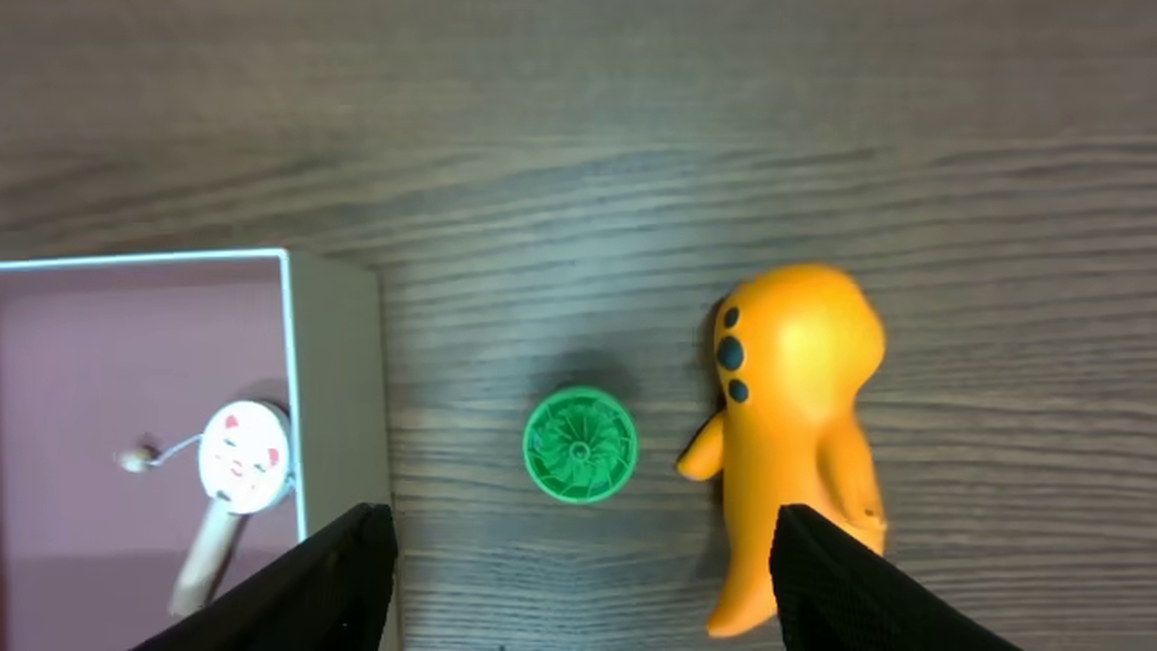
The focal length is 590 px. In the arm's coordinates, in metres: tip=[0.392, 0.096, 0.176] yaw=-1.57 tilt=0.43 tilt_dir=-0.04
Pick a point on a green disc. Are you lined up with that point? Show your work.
Green disc: pixel (581, 445)
Going straight down, the gripper lands at: (568, 404)
Offset right in the picture ≈ 0.005 m
Offset up in the picture ≈ -0.018 m
Picture right, in the arm's axes = (cos(yaw), sin(yaw)) = (cos(-1.57), sin(-1.57)) = (0.001, -1.000)
Picture up, in the arm's axes = (-sin(yaw), cos(yaw)) = (1.000, 0.001)
Move = offset right × picture right + offset up × picture up = 0.005 × (0.001, -1.000) + (-0.018) × (1.000, 0.001) = (-0.018, -0.005) m
New position = tip + move = (0.392, 0.096) + (-0.018, -0.005) = (0.374, 0.091) m
Distance to move = √((-0.018)² + (-0.005)²) = 0.019 m
Lined up (within 0.02 m)? 0.019 < 0.02, so yes
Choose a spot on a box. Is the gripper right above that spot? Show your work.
Box: pixel (335, 344)
Going straight down, the gripper lands at: (568, 404)
Offset right in the picture ≈ -0.091 m
Offset up in the picture ≈ 0.027 m
Picture right, in the arm's axes = (cos(yaw), sin(yaw)) = (cos(-1.57), sin(-1.57)) = (0.001, -1.000)
Picture up, in the arm's axes = (-sin(yaw), cos(yaw)) = (1.000, 0.001)
Move = offset right × picture right + offset up × picture up = -0.091 × (0.001, -1.000) + 0.027 × (1.000, 0.001) = (0.027, 0.091) m
New position = tip + move = (0.392, 0.096) + (0.027, 0.091) = (0.419, 0.187) m
Distance to move = √(0.027² + 0.091²) = 0.095 m
Lined up (within 0.02 m)? 0.095 ≥ 0.02, so no
